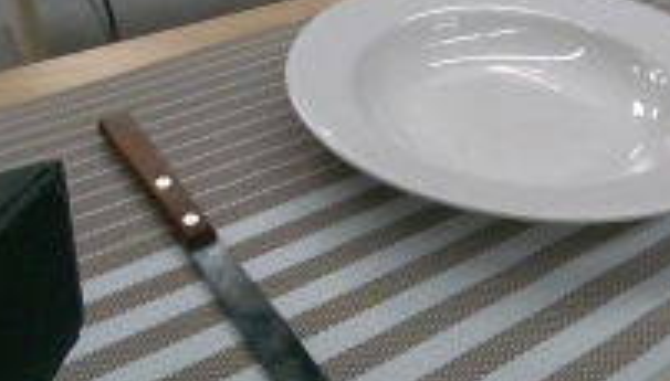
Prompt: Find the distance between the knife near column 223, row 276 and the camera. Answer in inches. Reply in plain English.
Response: The camera is separated from the knife near column 223, row 276 by 10.5 inches.

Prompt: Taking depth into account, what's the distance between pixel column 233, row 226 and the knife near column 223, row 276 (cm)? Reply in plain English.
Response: The distance separating pixel column 233, row 226 and the knife near column 223, row 276 is roughly 3.2 centimetres.

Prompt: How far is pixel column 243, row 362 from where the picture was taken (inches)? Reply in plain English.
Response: Pixel column 243, row 362 lies at roughly 9.5 inches from the camera.

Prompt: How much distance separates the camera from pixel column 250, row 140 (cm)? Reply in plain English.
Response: The distance from the camera to pixel column 250, row 140 is 34.3 centimetres.

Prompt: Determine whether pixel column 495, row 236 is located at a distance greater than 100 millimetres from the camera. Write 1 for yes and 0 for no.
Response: 1

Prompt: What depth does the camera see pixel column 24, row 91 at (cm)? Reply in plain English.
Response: From where the picture was taken, pixel column 24, row 91 is about 41.7 centimetres away.

